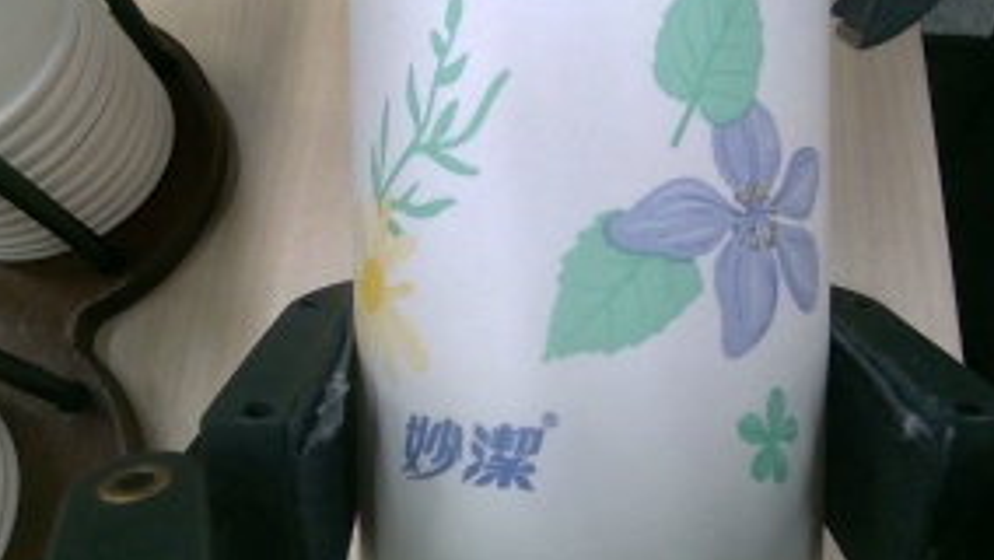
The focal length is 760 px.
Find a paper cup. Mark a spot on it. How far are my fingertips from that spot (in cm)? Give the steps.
Where the fingertips would meet: at (569, 337), depth ≈ 11.4 cm
Paper cup: at (589, 33), depth ≈ 6.9 cm
Ahead = object depth − fingertip depth = 6.9 − 11.4 = -4.5 cm
Right of the fingertips ≈ -0.2 cm
Down from the fingertips ≈ -3.1 cm
Distance = √(ahead² + right² + down²) = √((-4.5)² + (-0.2)² + (-3.1)²) = 5.5 cm
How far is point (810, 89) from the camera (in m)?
0.077
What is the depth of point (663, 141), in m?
0.071
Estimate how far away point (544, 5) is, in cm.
7.0
